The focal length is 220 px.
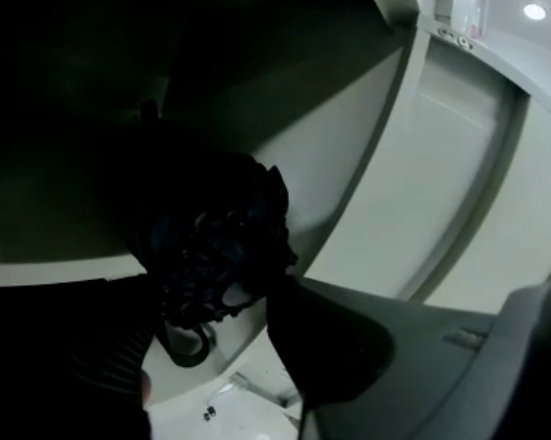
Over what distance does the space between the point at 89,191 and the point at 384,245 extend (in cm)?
24.1

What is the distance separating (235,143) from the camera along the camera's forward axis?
24.4 cm

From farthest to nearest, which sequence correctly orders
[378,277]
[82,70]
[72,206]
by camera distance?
[82,70] > [378,277] > [72,206]

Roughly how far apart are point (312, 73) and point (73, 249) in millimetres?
232

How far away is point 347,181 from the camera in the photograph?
16.8 centimetres

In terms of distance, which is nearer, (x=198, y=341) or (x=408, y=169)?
(x=408, y=169)

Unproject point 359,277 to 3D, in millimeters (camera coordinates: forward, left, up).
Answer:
(183, -67, -46)

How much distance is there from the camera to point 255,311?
0.760 feet

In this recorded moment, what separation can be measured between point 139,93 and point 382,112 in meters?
0.410

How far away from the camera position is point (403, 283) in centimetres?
17.6

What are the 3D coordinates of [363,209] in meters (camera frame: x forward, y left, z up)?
(0.164, -0.064, 0.007)

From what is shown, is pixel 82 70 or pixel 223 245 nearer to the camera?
pixel 223 245

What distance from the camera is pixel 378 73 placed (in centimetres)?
14.2

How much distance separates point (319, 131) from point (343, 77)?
0.048 meters

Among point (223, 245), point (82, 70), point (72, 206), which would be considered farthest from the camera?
point (82, 70)

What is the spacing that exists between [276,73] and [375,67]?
10.1cm

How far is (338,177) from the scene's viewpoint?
17.3 cm

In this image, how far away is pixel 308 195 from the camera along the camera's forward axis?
19.1cm

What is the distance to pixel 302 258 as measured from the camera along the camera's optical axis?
0.647 feet

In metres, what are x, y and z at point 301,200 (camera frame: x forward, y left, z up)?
(0.196, -0.022, 0.017)

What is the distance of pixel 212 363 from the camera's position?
0.914 ft

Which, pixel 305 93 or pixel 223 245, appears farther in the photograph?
pixel 305 93

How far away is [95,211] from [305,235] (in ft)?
0.561
